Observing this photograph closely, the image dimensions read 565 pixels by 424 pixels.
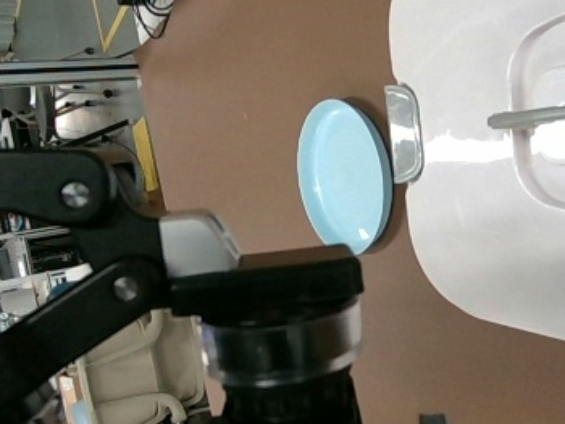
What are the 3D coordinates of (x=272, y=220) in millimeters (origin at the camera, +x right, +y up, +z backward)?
(-13, -12, -925)

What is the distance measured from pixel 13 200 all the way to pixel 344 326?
0.063 meters

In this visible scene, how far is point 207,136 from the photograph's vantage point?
1.098 m

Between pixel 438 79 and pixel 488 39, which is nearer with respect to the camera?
pixel 488 39

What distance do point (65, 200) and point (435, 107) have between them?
0.295 meters

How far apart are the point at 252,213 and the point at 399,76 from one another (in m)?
0.601

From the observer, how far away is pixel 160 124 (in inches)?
51.50

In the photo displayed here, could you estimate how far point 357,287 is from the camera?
117 mm

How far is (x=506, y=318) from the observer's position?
346 millimetres

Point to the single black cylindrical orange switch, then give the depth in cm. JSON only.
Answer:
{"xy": [284, 368], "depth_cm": 11.6}

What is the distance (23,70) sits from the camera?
1.297 meters

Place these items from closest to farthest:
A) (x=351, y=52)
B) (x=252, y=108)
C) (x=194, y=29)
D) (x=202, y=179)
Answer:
1. (x=351, y=52)
2. (x=252, y=108)
3. (x=194, y=29)
4. (x=202, y=179)

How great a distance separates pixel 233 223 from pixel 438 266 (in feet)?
2.265

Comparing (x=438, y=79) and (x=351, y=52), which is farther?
(x=351, y=52)

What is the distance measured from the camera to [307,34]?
76.3cm

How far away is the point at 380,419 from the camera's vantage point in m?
0.748

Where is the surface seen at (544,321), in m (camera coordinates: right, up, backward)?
(0.142, -0.060, -0.323)

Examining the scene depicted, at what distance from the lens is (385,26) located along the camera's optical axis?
24.82 inches
